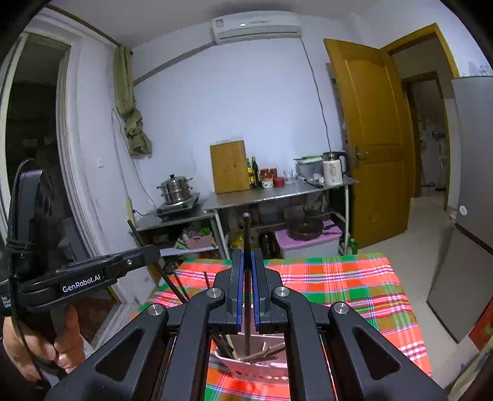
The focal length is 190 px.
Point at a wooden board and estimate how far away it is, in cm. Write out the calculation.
Position in the image: (228, 156)
Edges: (212, 169), (246, 165)
Apparent size = √((246 − 212)² + (169 − 165)²) = 34 px
True size ≈ 31.2 cm
Distance = focal length × true size ÷ apparent size = 190 × 31.2 ÷ 34 = 174.4 cm
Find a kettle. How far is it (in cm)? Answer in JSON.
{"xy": [332, 166], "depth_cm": 125.2}
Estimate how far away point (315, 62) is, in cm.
137.0
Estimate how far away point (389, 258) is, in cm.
131.1
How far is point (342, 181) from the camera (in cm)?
129.1
